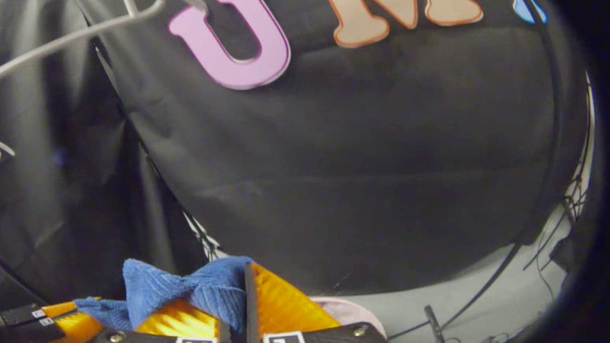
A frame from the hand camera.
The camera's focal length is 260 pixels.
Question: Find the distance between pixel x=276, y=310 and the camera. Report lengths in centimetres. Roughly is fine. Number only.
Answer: 9

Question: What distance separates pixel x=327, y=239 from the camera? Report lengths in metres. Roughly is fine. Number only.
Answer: 0.74

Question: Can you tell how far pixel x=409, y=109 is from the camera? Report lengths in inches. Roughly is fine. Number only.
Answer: 19

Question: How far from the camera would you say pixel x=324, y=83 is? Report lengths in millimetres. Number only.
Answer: 489

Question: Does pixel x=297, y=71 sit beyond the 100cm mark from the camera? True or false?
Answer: False

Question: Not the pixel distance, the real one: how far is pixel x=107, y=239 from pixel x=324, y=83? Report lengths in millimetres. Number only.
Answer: 726

